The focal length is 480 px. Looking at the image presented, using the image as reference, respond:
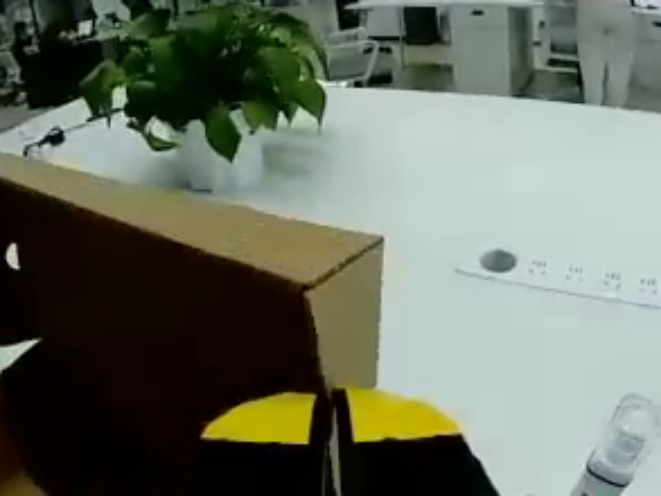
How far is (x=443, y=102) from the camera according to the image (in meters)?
0.953

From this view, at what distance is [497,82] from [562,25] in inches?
23.42

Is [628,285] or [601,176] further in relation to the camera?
[601,176]

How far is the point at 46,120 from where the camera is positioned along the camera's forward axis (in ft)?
4.654

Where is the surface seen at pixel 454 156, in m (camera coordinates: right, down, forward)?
(0.198, -0.143, 0.731)

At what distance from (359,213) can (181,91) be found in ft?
0.947

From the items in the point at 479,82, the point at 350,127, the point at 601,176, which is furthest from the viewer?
the point at 479,82

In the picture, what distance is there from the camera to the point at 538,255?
494 millimetres

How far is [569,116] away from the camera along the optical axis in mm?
816

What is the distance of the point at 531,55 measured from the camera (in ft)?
9.765

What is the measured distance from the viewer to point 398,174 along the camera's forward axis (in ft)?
2.314

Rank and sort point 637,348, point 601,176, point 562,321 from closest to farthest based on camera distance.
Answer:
point 637,348
point 562,321
point 601,176

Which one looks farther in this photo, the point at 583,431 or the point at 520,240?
the point at 520,240

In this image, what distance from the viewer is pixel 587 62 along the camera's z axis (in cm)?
229.2

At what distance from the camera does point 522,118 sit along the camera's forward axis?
837mm

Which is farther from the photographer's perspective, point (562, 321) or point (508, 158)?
point (508, 158)

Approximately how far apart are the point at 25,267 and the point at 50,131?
1.078 meters

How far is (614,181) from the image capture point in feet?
1.944

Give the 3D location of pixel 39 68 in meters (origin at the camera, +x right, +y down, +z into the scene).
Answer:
(-1.973, -1.138, 2.599)

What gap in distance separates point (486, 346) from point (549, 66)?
2865 millimetres

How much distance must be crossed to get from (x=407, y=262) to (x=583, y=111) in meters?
0.590

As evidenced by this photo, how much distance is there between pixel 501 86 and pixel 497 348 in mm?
2903

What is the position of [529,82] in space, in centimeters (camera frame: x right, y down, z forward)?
(143.2, -115.2, 304.7)
